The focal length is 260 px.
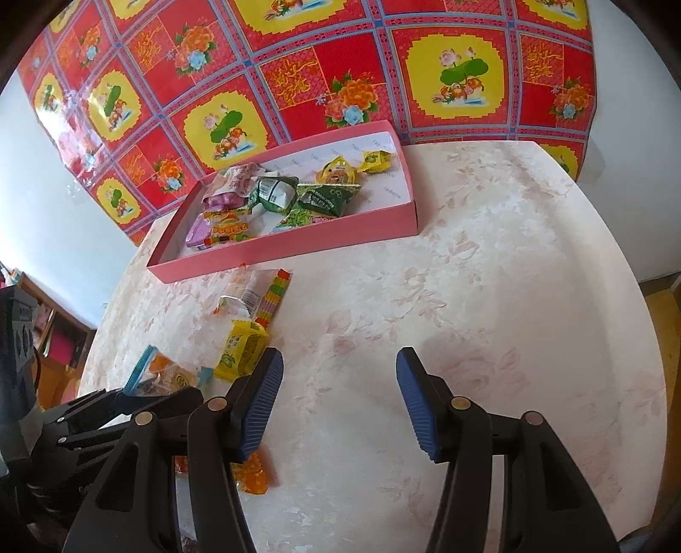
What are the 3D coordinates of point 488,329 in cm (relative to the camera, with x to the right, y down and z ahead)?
(8.6, 2.6, 13.4)

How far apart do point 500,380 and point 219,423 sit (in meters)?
0.133

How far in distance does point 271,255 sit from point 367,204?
0.095 meters

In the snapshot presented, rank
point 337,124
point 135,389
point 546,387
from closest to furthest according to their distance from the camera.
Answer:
1. point 546,387
2. point 135,389
3. point 337,124

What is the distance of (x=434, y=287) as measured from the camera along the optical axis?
162mm

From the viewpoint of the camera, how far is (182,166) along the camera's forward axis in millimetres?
312

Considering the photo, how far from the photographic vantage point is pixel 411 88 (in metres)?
0.222

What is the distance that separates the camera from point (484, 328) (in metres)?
0.135

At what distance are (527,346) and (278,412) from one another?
15.2cm

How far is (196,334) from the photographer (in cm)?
19.8

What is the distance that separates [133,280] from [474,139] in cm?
50.2

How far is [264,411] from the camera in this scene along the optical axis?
88 mm

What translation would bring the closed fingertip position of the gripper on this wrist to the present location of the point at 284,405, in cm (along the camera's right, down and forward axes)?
(-3.6, 3.6, 1.5)

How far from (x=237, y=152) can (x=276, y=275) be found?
0.222 metres

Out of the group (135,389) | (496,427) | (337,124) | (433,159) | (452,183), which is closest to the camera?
(496,427)

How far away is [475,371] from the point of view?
0.407 feet

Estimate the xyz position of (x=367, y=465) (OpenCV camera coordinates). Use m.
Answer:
(0.014, 0.094, 0.112)

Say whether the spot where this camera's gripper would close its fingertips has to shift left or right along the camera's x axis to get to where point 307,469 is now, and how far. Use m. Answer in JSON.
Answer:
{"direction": "left", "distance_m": 0.020}

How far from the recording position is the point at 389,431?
12.0 centimetres

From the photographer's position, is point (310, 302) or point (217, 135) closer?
point (310, 302)

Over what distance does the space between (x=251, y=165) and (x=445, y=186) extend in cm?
23.9

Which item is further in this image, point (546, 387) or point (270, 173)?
point (270, 173)

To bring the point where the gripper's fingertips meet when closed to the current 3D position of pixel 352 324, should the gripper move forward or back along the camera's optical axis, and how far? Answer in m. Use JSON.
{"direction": "forward", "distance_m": 0.035}

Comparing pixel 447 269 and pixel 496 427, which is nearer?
pixel 496 427

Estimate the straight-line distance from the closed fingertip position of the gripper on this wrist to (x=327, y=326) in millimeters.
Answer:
41

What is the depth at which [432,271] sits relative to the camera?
16.9 centimetres

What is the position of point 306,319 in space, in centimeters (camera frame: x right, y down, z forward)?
(-2.4, 2.4, 17.5)
